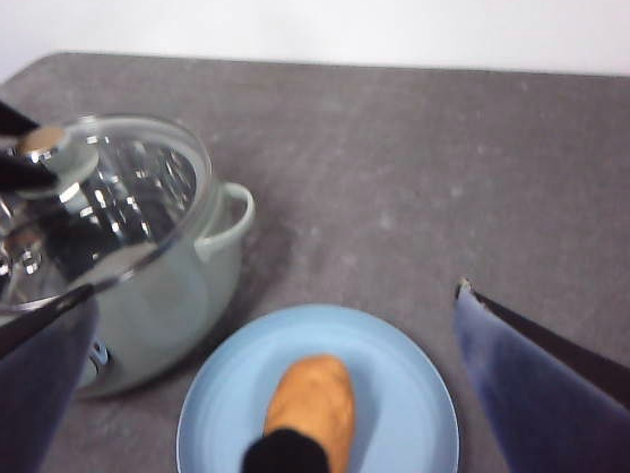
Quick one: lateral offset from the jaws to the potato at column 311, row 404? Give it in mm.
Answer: 23 millimeters right
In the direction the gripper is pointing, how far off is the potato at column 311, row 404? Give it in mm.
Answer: 153 millimeters
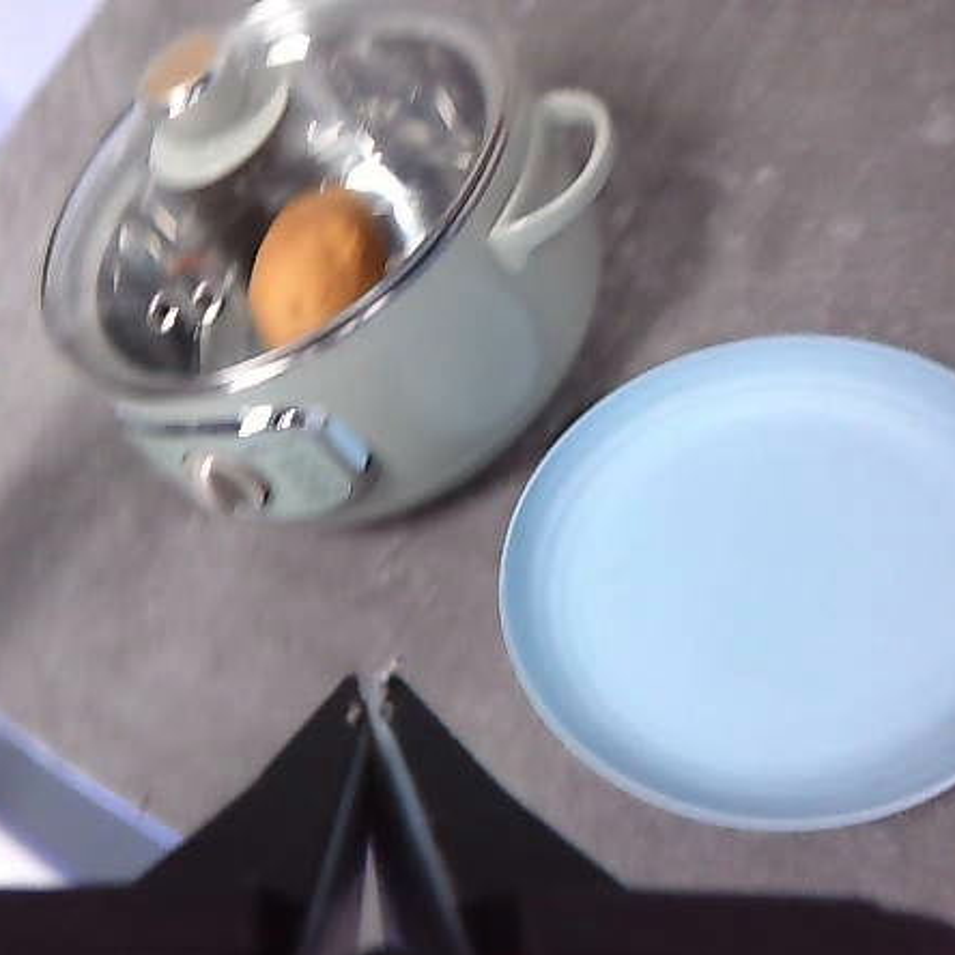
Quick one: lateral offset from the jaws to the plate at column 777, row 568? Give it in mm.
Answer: 158 millimeters right
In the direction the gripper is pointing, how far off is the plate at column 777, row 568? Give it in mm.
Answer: 229 millimeters
